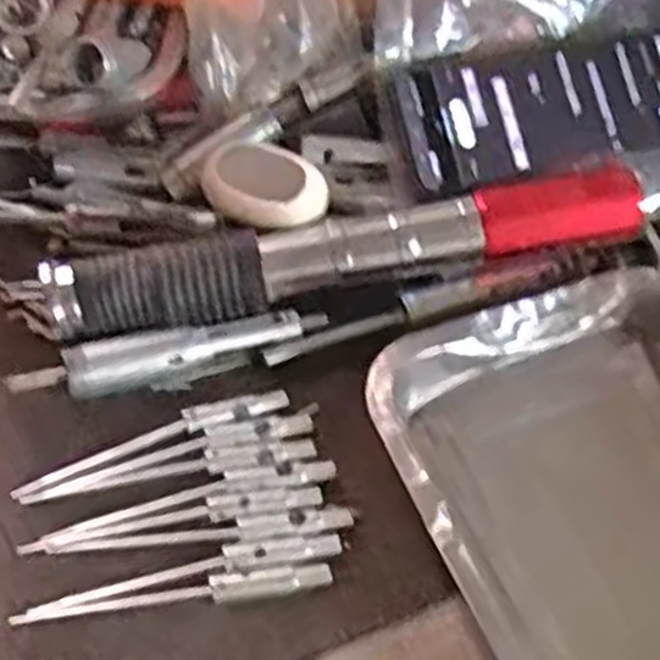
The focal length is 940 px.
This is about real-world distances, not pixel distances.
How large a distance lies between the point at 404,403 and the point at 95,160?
232 millimetres

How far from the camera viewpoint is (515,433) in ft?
1.47

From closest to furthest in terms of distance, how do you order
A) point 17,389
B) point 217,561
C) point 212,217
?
1. point 217,561
2. point 17,389
3. point 212,217

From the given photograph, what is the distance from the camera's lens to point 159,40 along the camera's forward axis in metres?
0.56

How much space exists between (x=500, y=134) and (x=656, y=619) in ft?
0.85

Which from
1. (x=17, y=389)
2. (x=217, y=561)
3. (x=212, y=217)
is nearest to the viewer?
(x=217, y=561)

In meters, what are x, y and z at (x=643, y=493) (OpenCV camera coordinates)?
(0.149, 0.077, 0.437)

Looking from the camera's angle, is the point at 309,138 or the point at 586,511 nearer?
the point at 586,511

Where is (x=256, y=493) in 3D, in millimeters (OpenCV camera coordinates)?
(-33, 74, 421)

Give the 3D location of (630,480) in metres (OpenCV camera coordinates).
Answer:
(0.143, 0.071, 0.440)

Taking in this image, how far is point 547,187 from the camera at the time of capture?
0.49 meters

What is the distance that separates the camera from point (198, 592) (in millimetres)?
391

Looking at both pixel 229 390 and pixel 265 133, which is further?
pixel 265 133

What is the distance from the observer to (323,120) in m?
0.53

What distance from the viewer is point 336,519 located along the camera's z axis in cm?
41.8

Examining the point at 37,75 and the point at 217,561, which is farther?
the point at 37,75

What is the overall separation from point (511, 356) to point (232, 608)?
18.4cm

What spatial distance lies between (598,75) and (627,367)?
0.17 meters

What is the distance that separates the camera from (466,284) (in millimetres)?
497

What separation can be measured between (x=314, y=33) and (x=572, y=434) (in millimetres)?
275

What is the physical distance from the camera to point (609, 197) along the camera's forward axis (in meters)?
0.48

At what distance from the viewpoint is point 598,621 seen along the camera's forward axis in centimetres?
40.1

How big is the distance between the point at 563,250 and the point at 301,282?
0.14 metres
